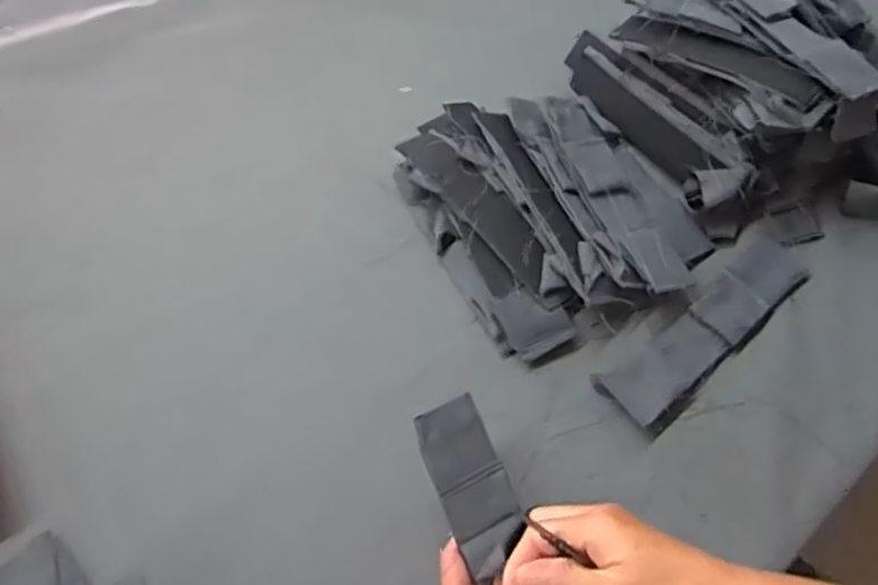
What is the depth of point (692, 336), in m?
0.57
